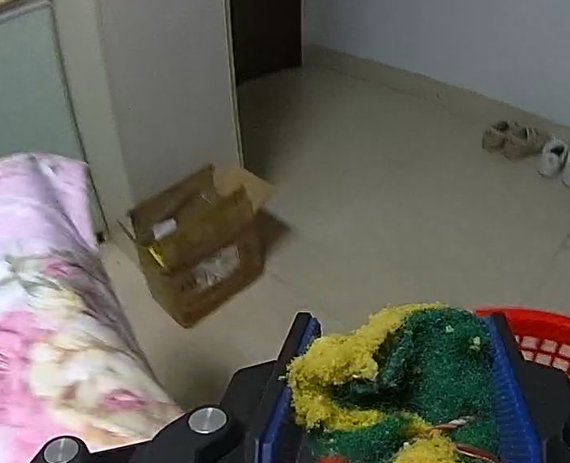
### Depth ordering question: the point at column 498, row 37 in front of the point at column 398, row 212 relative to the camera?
No

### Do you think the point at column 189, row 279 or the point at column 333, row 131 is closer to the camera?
The point at column 189, row 279 is closest.

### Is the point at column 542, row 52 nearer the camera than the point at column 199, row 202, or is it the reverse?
Going with the point at column 199, row 202.

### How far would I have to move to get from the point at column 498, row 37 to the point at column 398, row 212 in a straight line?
Just about 0.86 meters.

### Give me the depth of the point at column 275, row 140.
Roughly 1.81 meters from the viewpoint.

